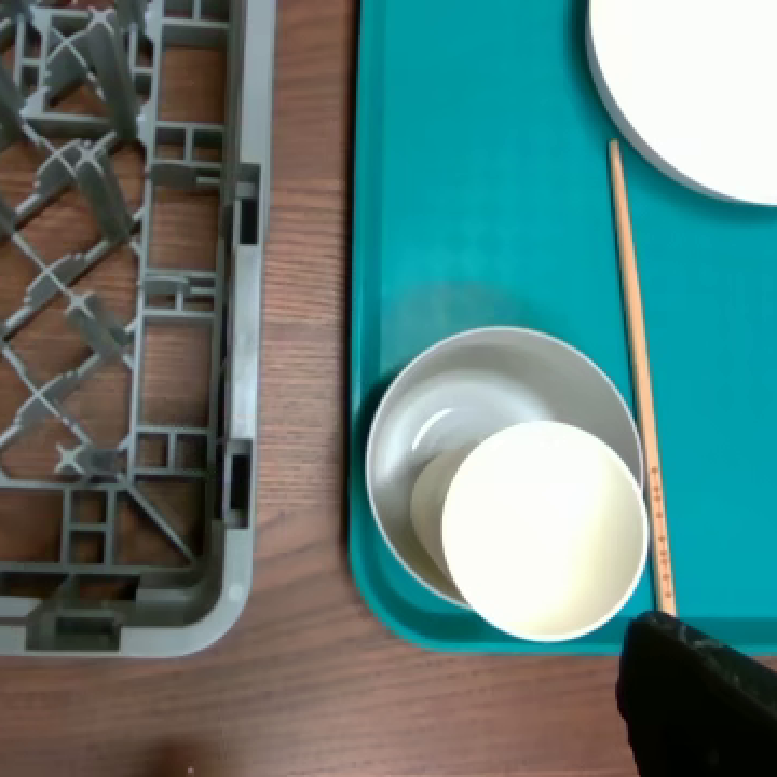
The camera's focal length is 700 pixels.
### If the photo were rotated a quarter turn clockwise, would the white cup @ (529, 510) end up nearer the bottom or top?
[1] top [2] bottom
2

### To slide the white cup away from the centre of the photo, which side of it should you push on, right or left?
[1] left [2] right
1

